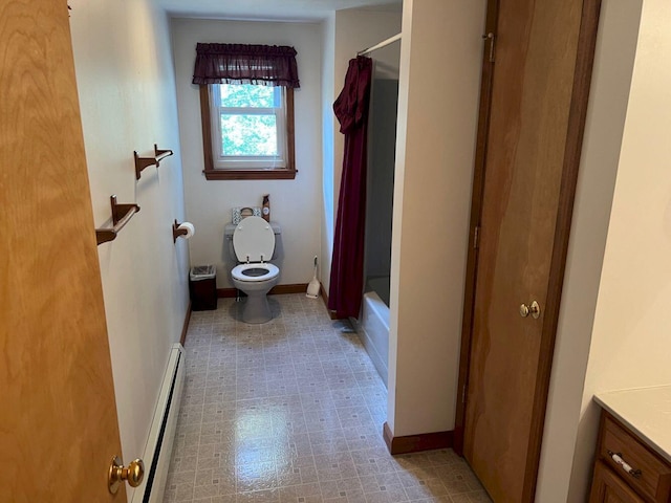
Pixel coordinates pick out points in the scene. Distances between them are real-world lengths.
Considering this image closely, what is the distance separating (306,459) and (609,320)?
153cm

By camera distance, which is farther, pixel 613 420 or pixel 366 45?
pixel 366 45

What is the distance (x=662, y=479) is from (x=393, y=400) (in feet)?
4.07

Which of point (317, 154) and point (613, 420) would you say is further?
point (317, 154)

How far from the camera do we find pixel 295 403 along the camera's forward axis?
2.70 meters

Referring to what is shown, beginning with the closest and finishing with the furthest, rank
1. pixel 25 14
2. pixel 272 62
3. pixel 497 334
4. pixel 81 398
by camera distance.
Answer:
pixel 25 14
pixel 81 398
pixel 497 334
pixel 272 62

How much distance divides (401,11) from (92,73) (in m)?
2.51

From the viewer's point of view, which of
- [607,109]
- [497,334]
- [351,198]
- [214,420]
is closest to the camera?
[607,109]

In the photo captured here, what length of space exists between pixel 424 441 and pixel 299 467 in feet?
2.01

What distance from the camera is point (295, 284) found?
4445 mm

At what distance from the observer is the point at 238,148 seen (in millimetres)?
4090

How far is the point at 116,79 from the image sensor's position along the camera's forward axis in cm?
182

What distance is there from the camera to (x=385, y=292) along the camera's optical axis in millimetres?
3516

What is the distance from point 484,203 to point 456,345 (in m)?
0.69

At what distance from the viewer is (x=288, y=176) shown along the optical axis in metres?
4.15

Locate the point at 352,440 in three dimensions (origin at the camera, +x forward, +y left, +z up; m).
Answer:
(2.38, -0.09, -0.96)

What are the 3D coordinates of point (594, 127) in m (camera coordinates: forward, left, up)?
(1.27, -0.70, 0.34)

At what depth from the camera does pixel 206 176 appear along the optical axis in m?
4.03

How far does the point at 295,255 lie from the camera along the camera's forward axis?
436 cm

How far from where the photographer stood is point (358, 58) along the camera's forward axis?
312 centimetres

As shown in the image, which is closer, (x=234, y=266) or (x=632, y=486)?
(x=632, y=486)

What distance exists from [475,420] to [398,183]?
1098mm

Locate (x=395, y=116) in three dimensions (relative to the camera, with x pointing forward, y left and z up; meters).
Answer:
(3.47, -0.44, 0.99)
